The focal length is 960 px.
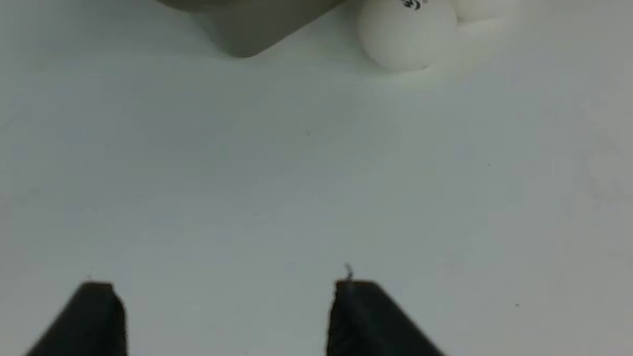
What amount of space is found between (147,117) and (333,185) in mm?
87

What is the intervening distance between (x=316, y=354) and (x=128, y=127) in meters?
0.13

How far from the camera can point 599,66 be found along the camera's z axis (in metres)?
0.42

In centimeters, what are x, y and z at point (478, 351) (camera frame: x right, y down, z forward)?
(5.8, 6.2, 36.1)

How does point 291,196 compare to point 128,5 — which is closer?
point 291,196

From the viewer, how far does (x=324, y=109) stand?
1.346 feet

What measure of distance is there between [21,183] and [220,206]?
0.285ft

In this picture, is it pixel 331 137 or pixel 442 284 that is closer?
pixel 442 284

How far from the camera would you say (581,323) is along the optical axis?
1.198ft

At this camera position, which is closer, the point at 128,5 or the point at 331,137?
the point at 331,137

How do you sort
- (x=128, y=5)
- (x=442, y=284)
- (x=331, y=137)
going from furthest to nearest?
(x=128, y=5) → (x=331, y=137) → (x=442, y=284)

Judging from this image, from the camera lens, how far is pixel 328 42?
1.396 ft

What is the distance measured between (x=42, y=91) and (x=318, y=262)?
0.487 feet

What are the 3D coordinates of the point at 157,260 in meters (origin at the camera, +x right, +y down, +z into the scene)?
(-0.063, 0.033, 0.381)

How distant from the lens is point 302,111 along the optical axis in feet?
1.34

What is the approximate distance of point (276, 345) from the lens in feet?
1.19

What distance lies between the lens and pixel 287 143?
40.3cm

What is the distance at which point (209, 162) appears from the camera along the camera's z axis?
400 mm

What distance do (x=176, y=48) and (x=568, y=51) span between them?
6.67 inches

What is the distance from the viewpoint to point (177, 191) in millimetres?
394

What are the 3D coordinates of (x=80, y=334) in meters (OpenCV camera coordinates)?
(-0.024, 0.016, 0.098)

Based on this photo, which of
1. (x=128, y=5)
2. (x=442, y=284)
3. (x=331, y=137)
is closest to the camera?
(x=442, y=284)

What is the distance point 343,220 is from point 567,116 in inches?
4.03
